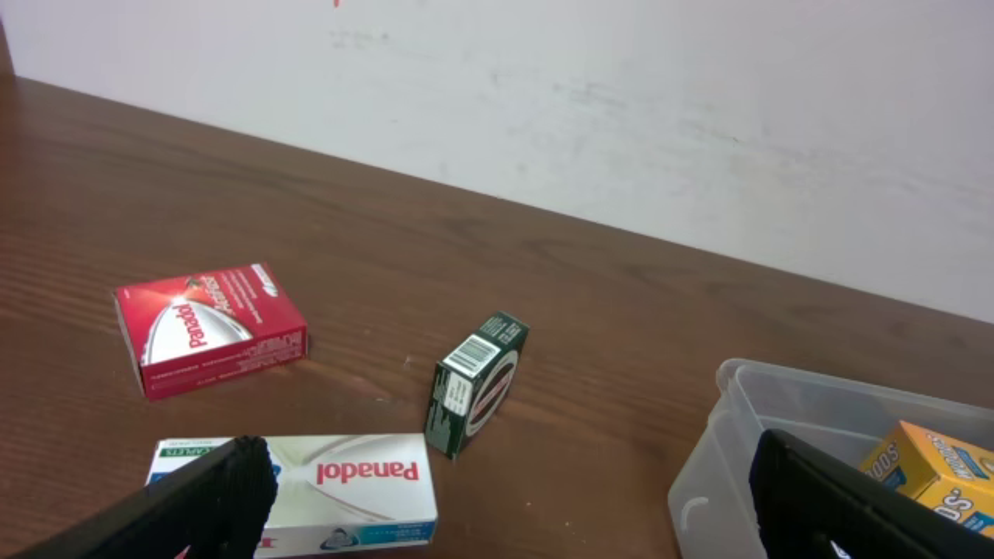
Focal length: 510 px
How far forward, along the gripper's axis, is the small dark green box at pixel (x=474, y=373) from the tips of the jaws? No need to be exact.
~14 centimetres
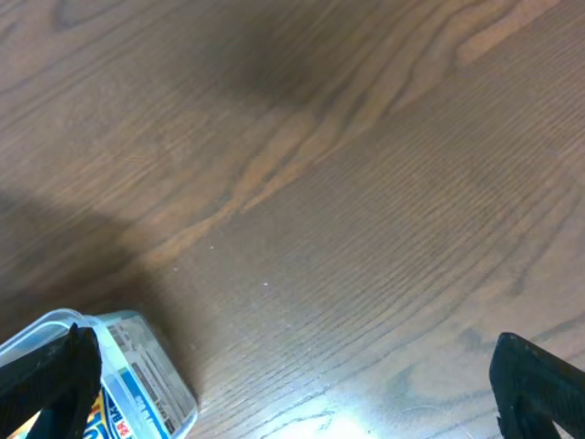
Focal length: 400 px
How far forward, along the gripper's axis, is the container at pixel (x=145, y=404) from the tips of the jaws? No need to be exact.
~12 centimetres
